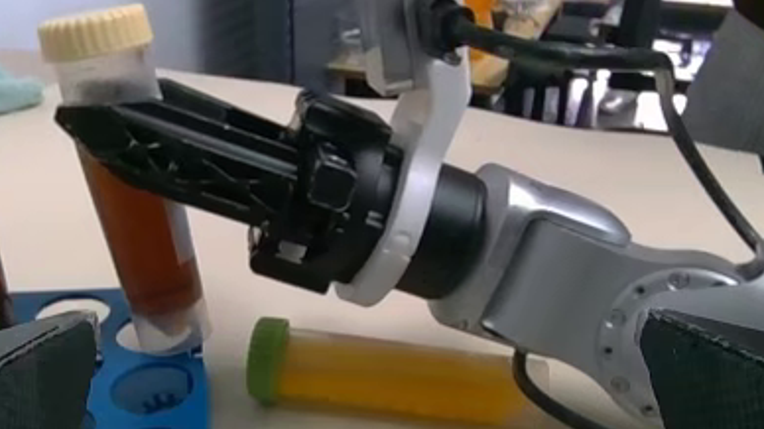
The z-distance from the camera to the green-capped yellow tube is 303 mm.
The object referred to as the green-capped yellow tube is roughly 109 mm long.
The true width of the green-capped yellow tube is 30 mm.
